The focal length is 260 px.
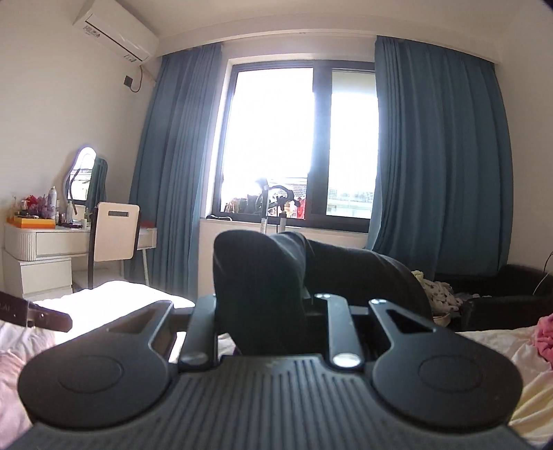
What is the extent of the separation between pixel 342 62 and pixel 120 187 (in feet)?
7.015

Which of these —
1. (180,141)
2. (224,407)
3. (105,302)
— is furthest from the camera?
(180,141)

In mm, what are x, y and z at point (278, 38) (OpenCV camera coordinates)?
(62, -1581, 1808)

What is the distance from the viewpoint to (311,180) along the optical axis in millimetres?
1883

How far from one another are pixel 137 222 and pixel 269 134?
48.01 inches

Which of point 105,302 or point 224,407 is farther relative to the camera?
point 105,302

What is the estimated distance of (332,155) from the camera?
1.867 metres

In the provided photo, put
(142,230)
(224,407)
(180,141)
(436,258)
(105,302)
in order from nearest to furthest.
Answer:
(224,407)
(105,302)
(436,258)
(142,230)
(180,141)

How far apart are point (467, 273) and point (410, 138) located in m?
1.036

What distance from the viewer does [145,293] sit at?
2.048 ft

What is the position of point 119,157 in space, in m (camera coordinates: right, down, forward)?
(-1.245, -0.537, 1.812)

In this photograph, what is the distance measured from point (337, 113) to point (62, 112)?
2036 mm

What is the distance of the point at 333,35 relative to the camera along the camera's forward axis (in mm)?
1674

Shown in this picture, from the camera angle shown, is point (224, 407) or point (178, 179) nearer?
point (224, 407)

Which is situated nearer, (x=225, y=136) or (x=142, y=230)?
(x=142, y=230)

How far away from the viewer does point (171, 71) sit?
77.94 inches

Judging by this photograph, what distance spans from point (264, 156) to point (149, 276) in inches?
53.68

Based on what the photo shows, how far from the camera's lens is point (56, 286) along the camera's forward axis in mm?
979

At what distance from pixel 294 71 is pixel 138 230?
5.817 feet

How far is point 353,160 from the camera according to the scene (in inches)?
71.68

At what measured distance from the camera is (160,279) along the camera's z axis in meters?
1.906

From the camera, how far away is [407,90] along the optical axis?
4.844 feet

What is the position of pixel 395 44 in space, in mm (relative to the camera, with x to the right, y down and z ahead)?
(971, -1390, 1478)
